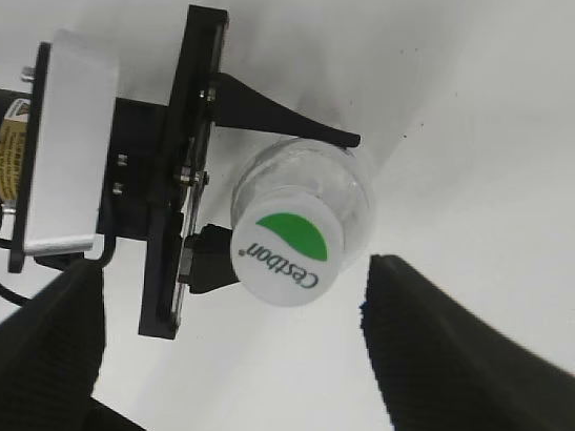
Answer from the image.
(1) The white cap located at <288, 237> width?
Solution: about 3 cm
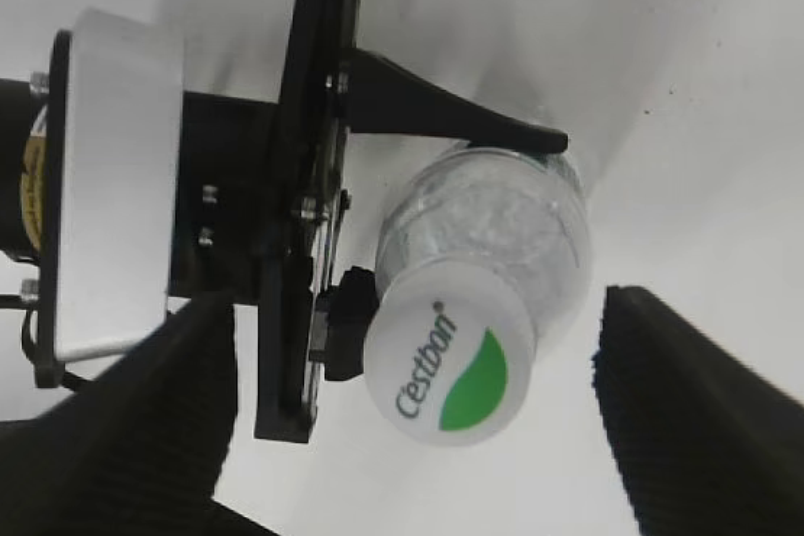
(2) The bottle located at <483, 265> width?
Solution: about 5 cm
